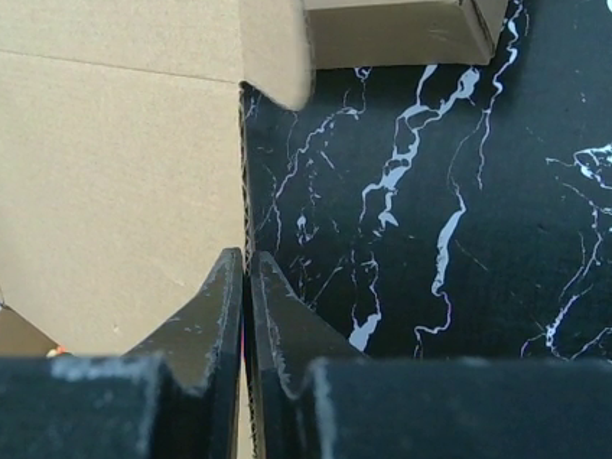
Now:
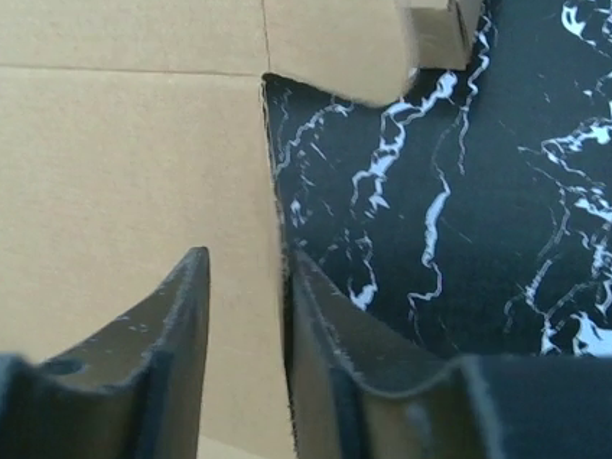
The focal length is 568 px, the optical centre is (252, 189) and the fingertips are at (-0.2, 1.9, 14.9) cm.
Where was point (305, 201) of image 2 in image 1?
[311, 216]
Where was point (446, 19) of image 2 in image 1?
[459, 13]
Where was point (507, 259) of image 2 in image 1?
[526, 291]
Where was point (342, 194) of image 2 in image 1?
[350, 209]
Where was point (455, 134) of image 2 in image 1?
[475, 142]
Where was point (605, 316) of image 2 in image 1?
out of view
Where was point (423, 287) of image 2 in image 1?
[431, 320]
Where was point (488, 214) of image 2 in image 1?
[507, 237]
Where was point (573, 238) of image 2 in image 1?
[605, 271]
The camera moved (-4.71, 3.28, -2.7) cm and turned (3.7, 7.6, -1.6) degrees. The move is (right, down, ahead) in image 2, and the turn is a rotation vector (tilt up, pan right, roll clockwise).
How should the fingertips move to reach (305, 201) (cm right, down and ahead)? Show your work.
Match in image 1: (311, 216)
Lens distortion: small
Without the rotation = (311, 216) rotated by (-3.7, -7.6, 1.6) degrees = (234, 253)
Parallax in x = 234 − 305 = -71 px
Pixels from centre = 234 − 252 = -18 px
Depth = (focal length × move right − pixels from centre × move ahead) ÷ parallax = (568 × (-4.71) − (-18) × (-2.7)) ÷ (-71) = (-2675.28 − 48.6) ÷ (-71) = -2723.88 ÷ (-71) = 38.4 cm
Right of the camera = (x − centre x) × depth ÷ focal length = (305 − 252) × 38.4 ÷ 568 = 3.6 cm
Down from the camera = (y − centre y) × depth ÷ focal length = (201 − 189) × 38.4 ÷ 568 = 0.8 cm
From the fingertips = (right, down, depth) − fingertips = (3.6, 0.8, 38.4) − (-0.2, 1.9, 14.9) = (3.8, -1.1, 23.5) cm
Between the fingers? no
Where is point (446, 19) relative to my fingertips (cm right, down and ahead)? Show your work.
Match in image 1: (459, 13)
Lens distortion: small
Without the rotation = (459, 13) rotated by (-3.7, -7.6, 1.6) degrees = (378, 63)
Parallax in x = 378 − 446 = -68 px
Pixels from centre = 378 − 252 = 126 px
Depth = (focal length × move right − pixels from centre × move ahead) ÷ parallax = (568 × (-4.71) − 126 × (-2.7)) ÷ (-68) = (-2675.28 − (-340.2)) ÷ (-68) = -2335.08 ÷ (-68) = 34.3 cm
Right of the camera ≈ 11.9 cm
Down from the camera ≈ -10.4 cm
From the fingertips = (right, down, depth) − fingertips = (11.9, -10.4, 34.3) − (-0.2, 1.9, 14.9) = (12.1, -12.3, 19.4) cm
Between the fingers? no
